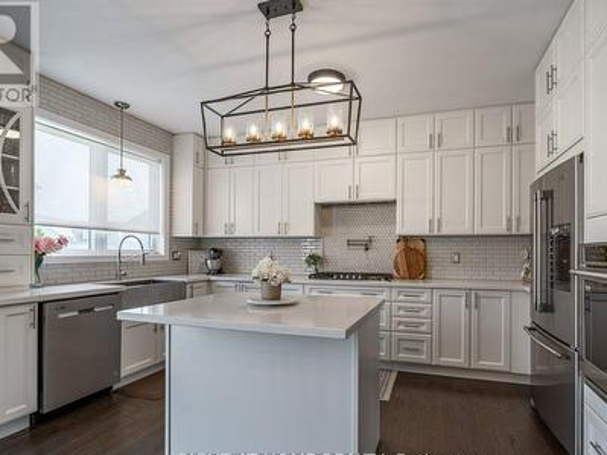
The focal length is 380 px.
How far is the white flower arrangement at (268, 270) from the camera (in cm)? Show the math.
Opposite edges: (251, 274), (289, 274)
Real size ≈ 22.4 cm
Apparent size = 289 − 251 = 38 px
Depth = focal length × real size / apparent size = 380 × 22.4 / 38 = 224.0 cm
